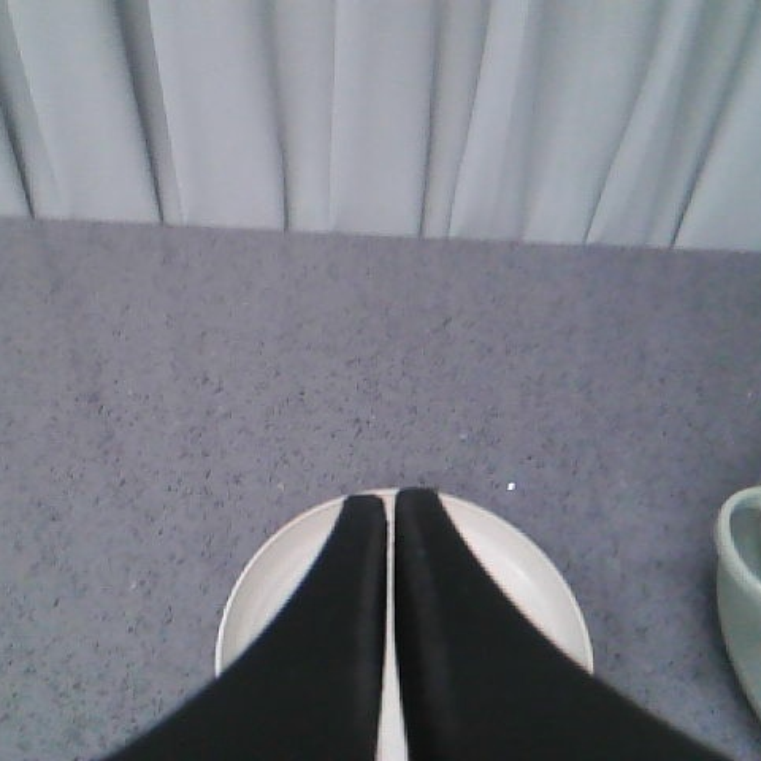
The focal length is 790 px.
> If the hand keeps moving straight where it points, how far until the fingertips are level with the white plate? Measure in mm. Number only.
277
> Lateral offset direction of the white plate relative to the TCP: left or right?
right
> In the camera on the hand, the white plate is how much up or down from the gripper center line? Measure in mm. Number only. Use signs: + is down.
216
